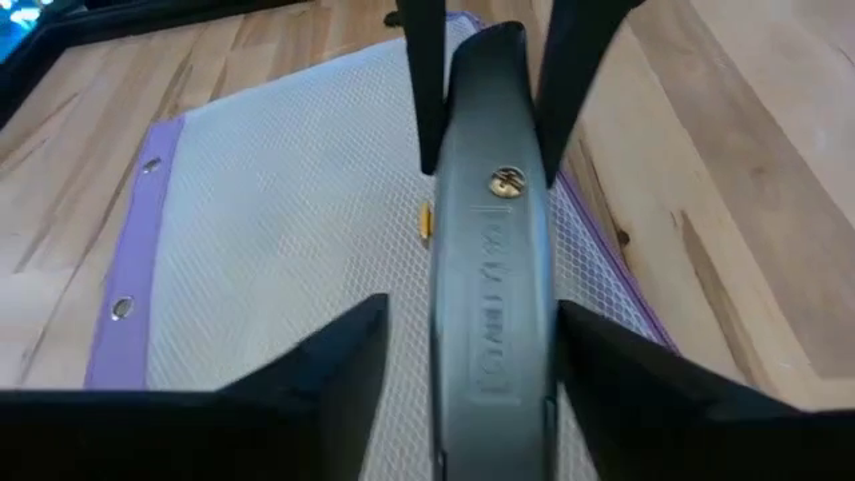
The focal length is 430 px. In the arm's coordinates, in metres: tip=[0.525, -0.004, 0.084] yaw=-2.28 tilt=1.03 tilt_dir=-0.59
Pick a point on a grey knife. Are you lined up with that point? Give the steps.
Grey knife: at (490, 269)
Where the gripper would land if lowered vertically: (471, 319)
Gap right in the image ≈ 0.007 m
Gap up in the image ≈ 0.002 m
Image right, in the arm's axes = (cos(yaw), sin(yaw)) = (cos(-2.28), sin(-2.28)) = (-0.651, -0.759)
Image up, in the arm's axes = (-sin(yaw), cos(yaw)) = (0.759, -0.651)
Move = gap right · image right + gap up · image up = 0.007 · (-0.651, -0.759) + 0.002 · (0.759, -0.651) = (-0.003, -0.007) m
Goal = tip + move = (0.525, -0.004) + (-0.003, -0.007) = (0.522, -0.011) m
Distance to move = √((-0.003)² + (-0.007)²) = 0.008 m
Lined up (within 0.02 m)? 0.008 < 0.02, so yes
